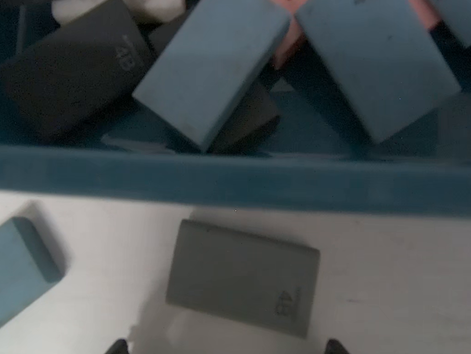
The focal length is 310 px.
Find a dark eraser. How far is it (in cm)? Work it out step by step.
Location: (85, 66)
Endpoints: (18, 108), (140, 32)
Apparent size = sqrt((140 - 18)^2 + (108 - 32)^2) = 144 px
True size: about 4.4 cm
Distance from the camera = focal length * true size / apparent size = 310 * 4.4 / 144 = 9.5 cm
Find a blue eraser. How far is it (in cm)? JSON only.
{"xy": [371, 41], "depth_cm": 8.3}
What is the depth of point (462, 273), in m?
0.096
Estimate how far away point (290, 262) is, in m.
0.093
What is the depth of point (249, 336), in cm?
9.9
